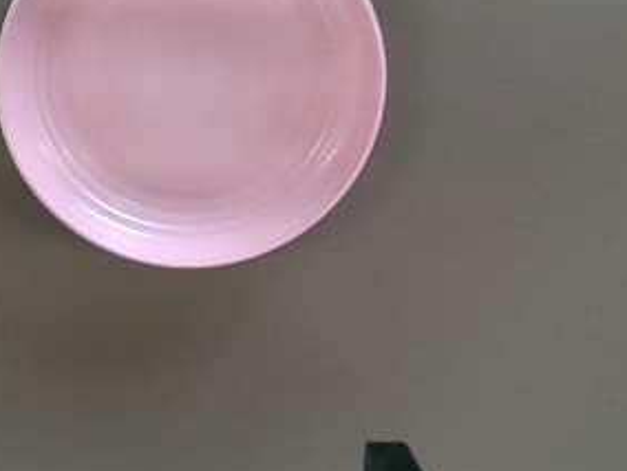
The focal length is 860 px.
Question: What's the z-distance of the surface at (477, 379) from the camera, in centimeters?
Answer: 55.1

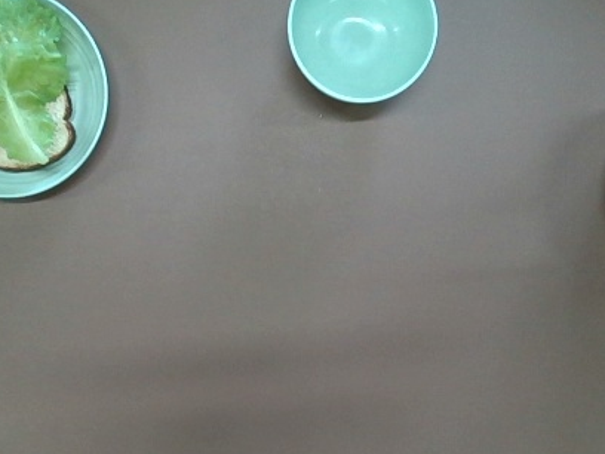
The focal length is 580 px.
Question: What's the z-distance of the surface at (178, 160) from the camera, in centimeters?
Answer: 57.2

